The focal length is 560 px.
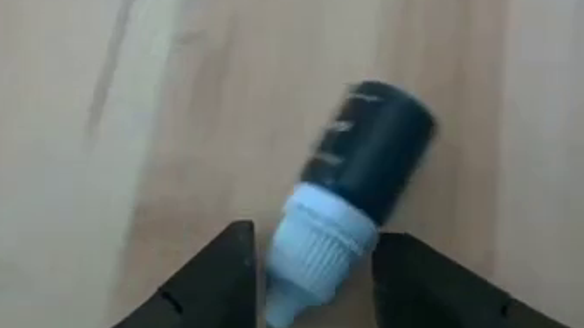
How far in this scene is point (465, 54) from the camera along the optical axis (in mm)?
125

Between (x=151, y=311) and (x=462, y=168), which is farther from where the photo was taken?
(x=462, y=168)

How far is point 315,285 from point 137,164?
0.042m

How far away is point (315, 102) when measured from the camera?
0.118 meters

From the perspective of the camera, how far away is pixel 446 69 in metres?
0.124

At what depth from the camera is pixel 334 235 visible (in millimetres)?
97

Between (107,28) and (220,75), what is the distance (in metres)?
0.025

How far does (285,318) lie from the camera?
105 millimetres

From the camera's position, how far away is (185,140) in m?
0.113

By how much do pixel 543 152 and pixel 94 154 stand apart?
0.312ft

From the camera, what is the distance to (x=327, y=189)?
0.098 meters

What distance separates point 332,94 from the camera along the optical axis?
119 mm

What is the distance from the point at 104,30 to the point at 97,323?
59mm

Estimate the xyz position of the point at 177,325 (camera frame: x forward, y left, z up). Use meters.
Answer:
(0.065, 0.014, -0.019)

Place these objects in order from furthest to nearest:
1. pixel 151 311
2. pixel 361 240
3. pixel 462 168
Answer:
pixel 462 168 → pixel 361 240 → pixel 151 311

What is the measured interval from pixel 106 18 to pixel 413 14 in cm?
6.7

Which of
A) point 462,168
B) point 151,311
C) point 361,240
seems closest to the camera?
point 151,311

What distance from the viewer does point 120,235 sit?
0.108m

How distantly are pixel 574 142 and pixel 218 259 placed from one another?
85 mm

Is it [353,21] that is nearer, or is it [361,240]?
[361,240]

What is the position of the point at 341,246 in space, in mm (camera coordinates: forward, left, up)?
(98, -8, -14)

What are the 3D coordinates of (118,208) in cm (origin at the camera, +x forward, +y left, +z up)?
(10.9, 3.4, -0.9)

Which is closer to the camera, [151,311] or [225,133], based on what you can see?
[151,311]
